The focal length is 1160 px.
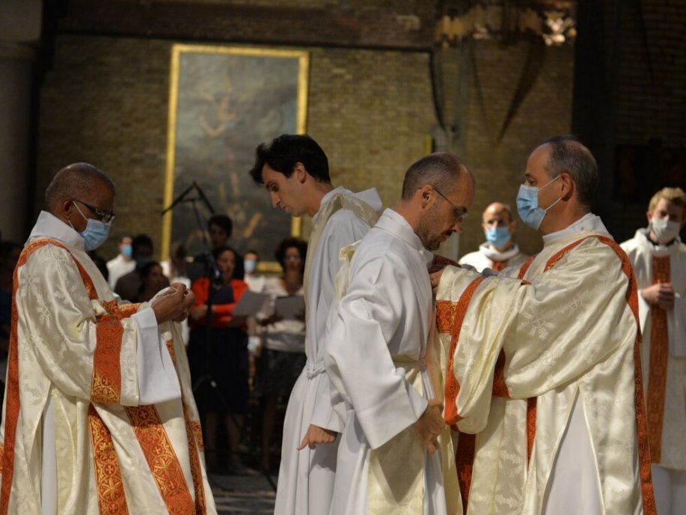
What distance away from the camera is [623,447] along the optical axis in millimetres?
3620

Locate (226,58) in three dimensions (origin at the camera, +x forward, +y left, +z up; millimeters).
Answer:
(17449, 1754, 2986)

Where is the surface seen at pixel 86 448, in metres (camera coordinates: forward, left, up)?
(4.21, 0.93, -0.69)

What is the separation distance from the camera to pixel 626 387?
3.65 meters

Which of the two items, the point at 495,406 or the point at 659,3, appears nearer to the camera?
the point at 495,406

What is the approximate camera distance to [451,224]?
11.6 feet

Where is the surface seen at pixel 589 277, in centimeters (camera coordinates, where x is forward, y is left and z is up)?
(363, -77, -6)

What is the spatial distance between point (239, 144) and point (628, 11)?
799 centimetres

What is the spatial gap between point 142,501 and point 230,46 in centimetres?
1394

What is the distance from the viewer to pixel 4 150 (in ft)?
51.9

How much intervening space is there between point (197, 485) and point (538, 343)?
1516 mm

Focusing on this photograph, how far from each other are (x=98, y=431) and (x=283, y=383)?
500cm

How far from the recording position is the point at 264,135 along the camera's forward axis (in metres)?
17.4

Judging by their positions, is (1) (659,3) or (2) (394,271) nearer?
(2) (394,271)

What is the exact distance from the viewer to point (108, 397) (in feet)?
13.6

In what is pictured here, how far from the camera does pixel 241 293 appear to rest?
368 inches

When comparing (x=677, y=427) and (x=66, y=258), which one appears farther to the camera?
(x=677, y=427)

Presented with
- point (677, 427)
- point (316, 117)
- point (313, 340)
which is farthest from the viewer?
point (316, 117)

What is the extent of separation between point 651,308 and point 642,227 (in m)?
3.60

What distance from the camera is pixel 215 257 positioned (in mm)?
9526

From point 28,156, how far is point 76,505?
42.7 feet

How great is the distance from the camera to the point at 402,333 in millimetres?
3358

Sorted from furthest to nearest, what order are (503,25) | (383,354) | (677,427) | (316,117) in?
1. (316,117)
2. (503,25)
3. (677,427)
4. (383,354)
